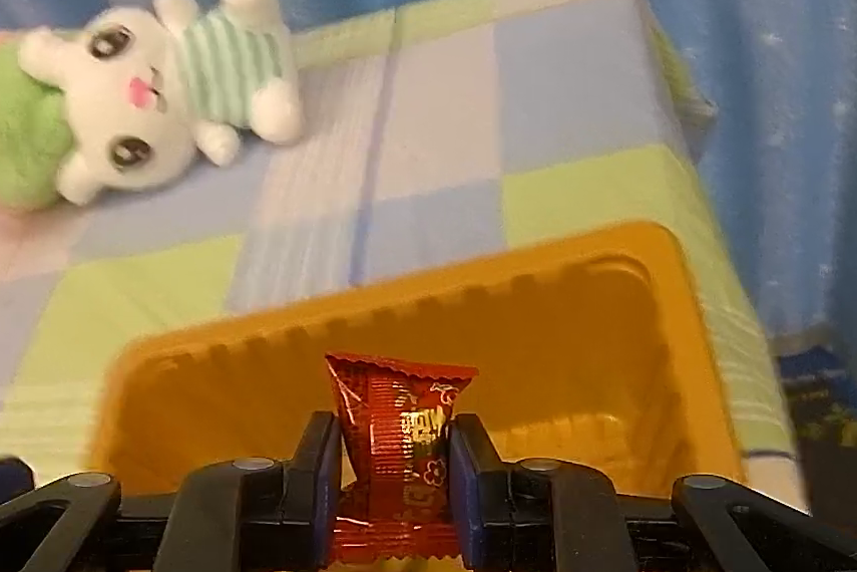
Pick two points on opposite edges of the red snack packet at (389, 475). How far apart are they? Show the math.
Physical size ≈ 3.8 cm
Edges: (382, 556), (401, 362)
Size in the image = √((401 − 382)² + (556 − 362)²) = 195 px
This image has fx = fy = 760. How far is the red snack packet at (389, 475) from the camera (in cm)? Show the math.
Depth = focal length × physical size ÷ size in the image = 760 × 3.8 ÷ 195 = 14.8 cm
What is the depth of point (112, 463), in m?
0.25
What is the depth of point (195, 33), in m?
0.47
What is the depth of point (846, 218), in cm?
79.6
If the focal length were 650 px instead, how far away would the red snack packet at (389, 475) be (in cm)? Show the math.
Depth = focal length × physical size ÷ size in the image = 650 × 3.8 ÷ 195 = 12.7 cm
